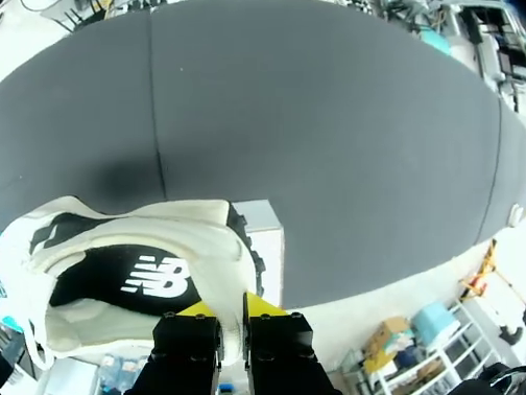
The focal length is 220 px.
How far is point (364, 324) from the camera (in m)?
1.844
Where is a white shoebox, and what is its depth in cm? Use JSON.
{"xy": [262, 228], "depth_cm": 29.6}
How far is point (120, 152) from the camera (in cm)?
33.7
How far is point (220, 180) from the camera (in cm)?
36.8
